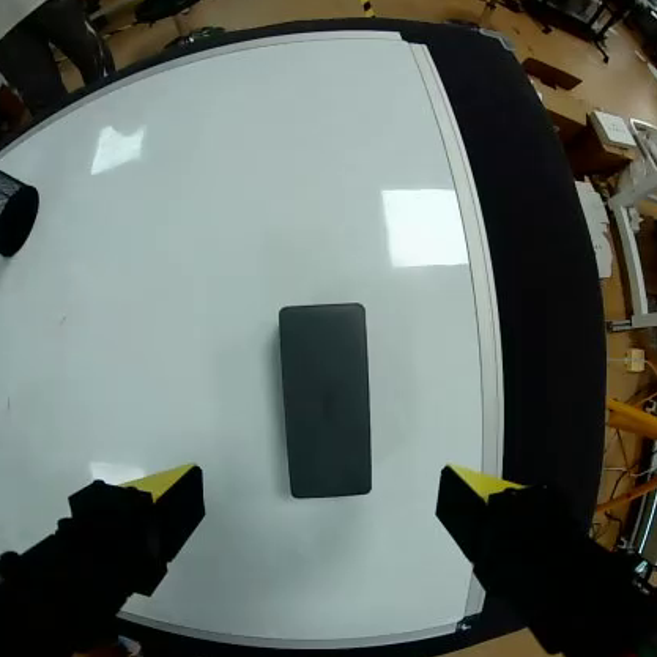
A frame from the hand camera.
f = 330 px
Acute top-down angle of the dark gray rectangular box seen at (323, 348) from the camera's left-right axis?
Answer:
87 degrees
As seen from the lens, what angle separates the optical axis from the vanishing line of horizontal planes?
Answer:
86 degrees
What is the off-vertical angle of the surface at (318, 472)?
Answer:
89 degrees
